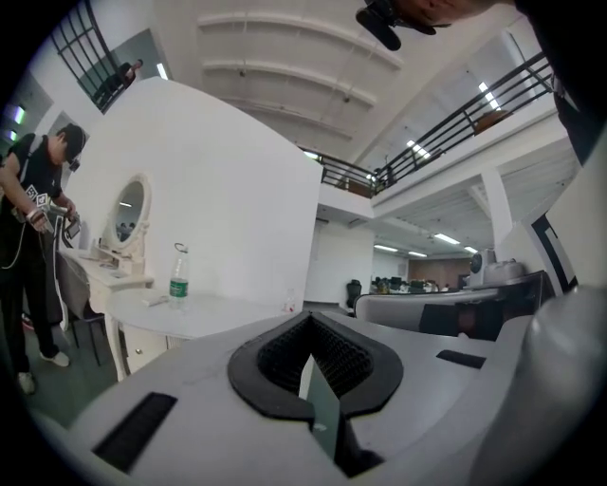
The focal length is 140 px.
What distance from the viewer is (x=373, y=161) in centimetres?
405.5

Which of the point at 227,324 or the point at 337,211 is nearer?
the point at 227,324

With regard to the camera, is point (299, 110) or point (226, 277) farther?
point (299, 110)

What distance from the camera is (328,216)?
11.472 feet

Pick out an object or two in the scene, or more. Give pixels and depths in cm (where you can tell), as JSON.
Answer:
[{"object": "oval mirror", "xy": [128, 211]}, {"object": "tabletop", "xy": [213, 314], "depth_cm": 64.4}]

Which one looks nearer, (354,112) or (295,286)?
(295,286)

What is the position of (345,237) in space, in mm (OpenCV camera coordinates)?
(1041, -65, 3766)

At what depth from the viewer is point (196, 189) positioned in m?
0.869

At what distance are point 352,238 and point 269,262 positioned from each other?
3.172 metres

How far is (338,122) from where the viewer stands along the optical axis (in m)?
3.749

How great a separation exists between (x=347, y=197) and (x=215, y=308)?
114.24 inches

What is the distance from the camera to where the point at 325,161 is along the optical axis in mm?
3675

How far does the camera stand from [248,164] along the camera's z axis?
100.9 centimetres

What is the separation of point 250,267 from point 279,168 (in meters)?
0.813

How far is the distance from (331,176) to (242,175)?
321.2 cm

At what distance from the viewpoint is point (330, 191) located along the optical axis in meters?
2.851

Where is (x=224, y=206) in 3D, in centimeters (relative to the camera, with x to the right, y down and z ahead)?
(-59.5, -24.3, 93.4)

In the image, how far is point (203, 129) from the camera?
0.890 metres
